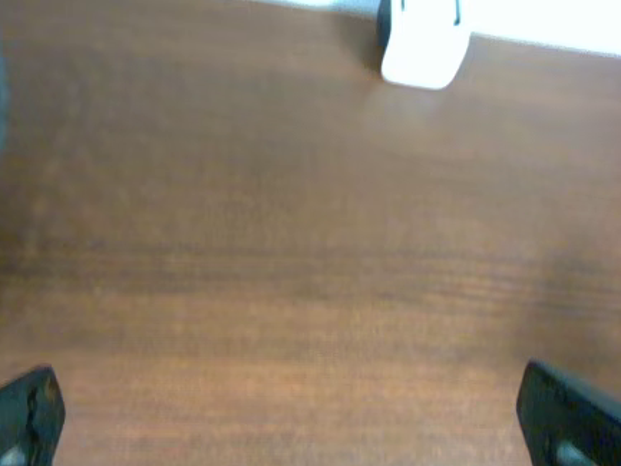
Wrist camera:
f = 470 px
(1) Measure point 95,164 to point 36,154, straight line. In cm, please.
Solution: About 5 cm.
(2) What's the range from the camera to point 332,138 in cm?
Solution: About 47 cm.
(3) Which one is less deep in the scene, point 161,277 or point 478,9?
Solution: Point 161,277.
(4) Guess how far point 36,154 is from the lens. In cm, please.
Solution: About 39 cm.
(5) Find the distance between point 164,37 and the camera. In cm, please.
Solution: About 51 cm.
